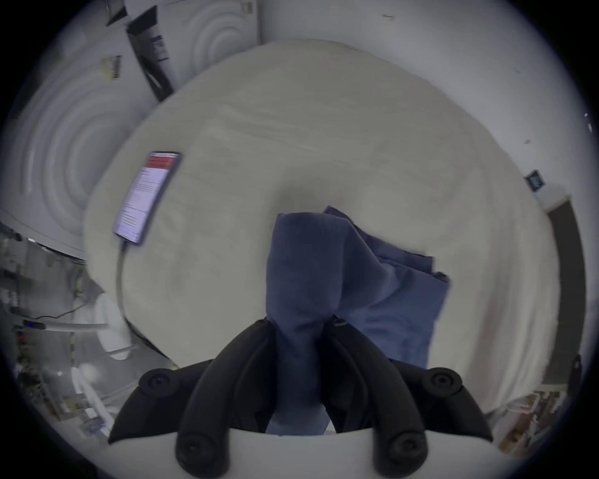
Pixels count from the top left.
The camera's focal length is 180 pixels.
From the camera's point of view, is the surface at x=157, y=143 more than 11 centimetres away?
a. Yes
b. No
a. Yes
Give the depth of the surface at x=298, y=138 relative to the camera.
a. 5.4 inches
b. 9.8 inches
b. 9.8 inches
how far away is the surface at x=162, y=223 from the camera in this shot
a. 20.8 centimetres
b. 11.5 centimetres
a. 20.8 centimetres
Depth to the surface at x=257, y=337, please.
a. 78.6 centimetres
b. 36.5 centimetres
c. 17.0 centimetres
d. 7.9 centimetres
d. 7.9 centimetres
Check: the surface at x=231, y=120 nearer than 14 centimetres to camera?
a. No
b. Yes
a. No
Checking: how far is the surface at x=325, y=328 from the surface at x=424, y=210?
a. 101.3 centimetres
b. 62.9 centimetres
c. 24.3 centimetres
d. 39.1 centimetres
c. 24.3 centimetres
